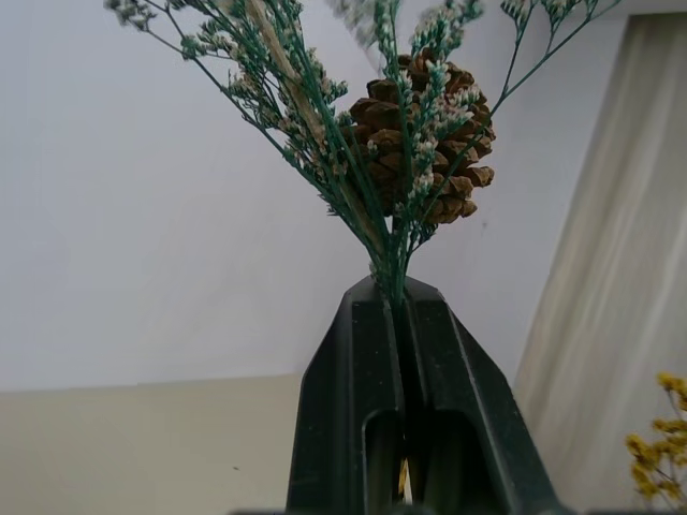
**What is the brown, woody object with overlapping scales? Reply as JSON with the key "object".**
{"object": "pine cone"}

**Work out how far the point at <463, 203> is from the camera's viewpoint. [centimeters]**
9.6 cm

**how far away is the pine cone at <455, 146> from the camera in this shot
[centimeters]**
9.3 cm

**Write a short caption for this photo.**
A robot gripper holds thin green stems with tiny pale flowers in front of a plain wall.

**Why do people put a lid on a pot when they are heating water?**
A lid keeps the heat in, so the water boils sooner.

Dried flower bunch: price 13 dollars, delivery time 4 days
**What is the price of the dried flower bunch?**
The dried flower bunch costs 13 dollars.

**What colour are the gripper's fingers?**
Black or very dark

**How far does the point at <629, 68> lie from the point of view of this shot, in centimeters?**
108.5 cm

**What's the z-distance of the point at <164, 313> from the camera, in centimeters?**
59.5 cm

